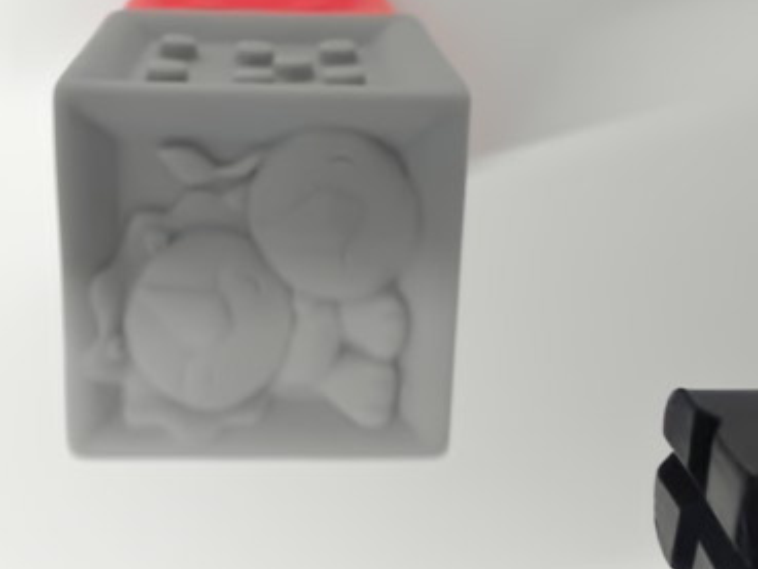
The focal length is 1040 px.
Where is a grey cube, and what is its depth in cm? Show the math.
Location: (261, 165)
Edge pixels: (62, 233), (461, 233)
Size in pixels = 461 - 62 = 399 px
Actual size ≈ 5.2 cm
Distance = focal length × actual size / size in pixels = 1040 × 5.2 / 399 = 13.6 cm
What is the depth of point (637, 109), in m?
0.240
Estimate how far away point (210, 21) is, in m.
0.176
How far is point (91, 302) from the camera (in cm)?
13.8
